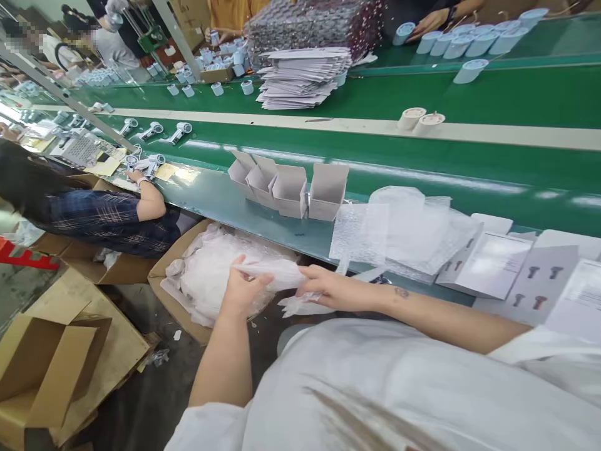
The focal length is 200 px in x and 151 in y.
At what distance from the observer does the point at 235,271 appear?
36.9 centimetres

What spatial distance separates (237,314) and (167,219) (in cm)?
81.2

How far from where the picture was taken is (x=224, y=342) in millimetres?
300

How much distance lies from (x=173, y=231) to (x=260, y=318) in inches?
35.23

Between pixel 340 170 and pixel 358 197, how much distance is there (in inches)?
9.68

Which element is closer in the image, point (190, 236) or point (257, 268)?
point (257, 268)

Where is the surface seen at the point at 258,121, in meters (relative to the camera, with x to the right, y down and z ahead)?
(-0.186, -0.617, 0.874)

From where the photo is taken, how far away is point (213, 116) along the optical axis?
92.6cm

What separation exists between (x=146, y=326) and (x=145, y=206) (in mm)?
1322

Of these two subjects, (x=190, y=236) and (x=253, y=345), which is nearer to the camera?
(x=190, y=236)

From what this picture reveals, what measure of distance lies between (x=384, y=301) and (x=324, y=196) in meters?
0.30

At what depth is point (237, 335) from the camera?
0.31 meters

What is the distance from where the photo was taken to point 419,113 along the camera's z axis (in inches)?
29.47

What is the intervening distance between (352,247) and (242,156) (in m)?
0.46

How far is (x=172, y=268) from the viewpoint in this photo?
0.75 metres

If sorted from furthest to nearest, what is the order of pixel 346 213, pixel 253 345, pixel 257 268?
pixel 253 345 → pixel 346 213 → pixel 257 268

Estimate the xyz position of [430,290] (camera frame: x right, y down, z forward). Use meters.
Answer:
(0.300, 0.213, 0.615)

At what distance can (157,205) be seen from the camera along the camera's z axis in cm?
64.8

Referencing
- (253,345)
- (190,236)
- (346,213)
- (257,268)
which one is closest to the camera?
(257,268)

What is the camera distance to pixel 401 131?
30.93 inches

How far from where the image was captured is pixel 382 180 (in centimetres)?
71.3

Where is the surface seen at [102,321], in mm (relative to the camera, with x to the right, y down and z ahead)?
(-1288, 860, 965)
